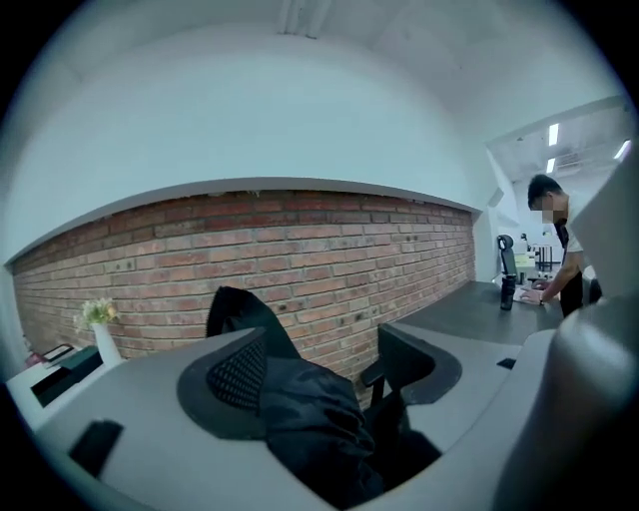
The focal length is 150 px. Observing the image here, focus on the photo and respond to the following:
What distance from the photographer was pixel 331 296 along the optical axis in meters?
0.627

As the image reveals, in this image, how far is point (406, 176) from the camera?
2.120 ft

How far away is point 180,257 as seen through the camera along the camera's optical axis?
0.438 meters

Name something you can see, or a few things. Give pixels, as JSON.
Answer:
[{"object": "garment", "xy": [311, 420]}]

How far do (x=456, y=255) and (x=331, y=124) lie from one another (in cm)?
130.1

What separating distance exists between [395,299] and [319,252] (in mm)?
494

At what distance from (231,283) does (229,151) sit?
461 mm

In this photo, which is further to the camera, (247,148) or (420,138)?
(420,138)

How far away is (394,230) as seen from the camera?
0.755m

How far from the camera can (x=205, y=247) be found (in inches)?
18.63

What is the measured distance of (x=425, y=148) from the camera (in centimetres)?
73.3

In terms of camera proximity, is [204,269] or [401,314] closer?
[204,269]

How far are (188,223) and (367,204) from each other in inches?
30.77

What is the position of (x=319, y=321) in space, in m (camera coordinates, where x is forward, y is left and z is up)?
(0.605, 0.009, -0.282)

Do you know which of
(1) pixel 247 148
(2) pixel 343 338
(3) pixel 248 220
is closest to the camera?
(1) pixel 247 148

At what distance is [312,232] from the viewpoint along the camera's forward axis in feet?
1.997

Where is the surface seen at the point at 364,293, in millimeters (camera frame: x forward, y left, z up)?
(680, -206, -182)

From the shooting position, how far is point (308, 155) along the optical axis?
0.479 meters
